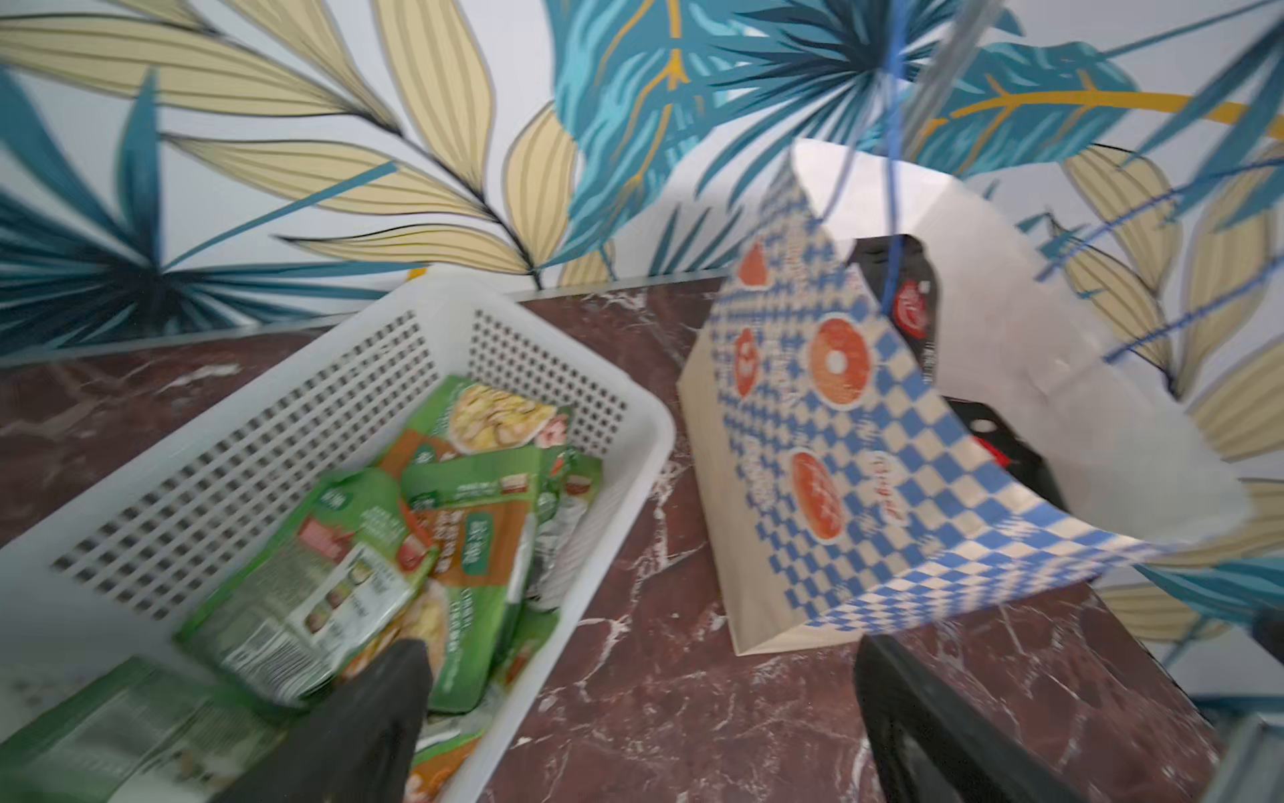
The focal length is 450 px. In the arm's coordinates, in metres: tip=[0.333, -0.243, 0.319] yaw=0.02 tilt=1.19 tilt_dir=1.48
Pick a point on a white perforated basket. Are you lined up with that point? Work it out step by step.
White perforated basket: pixel (279, 432)
Where the gripper would land if lowered straight down: (525, 759)
Gap right in the image ~ -0.210 m
Gap up in the image ~ 0.171 m
Image right, in the arm's axes = (cos(yaw), sin(yaw)) = (cos(0.02), sin(0.02)) = (1.000, 0.020)
Image up, in the arm's axes = (-sin(yaw), cos(yaw)) = (-0.020, 1.000)
Move = gap right * image right + gap up * image up = -0.210 * (1.000, 0.020) + 0.171 * (-0.020, 1.000) = (-0.213, 0.167) m
New position = tip + move = (0.333, -0.243) + (-0.213, 0.167) = (0.120, -0.076) m
Distance to move = sqrt((-0.213)**2 + 0.167**2) = 0.271 m
Lined up (within 0.02 m)? 0.271 >= 0.02, so no
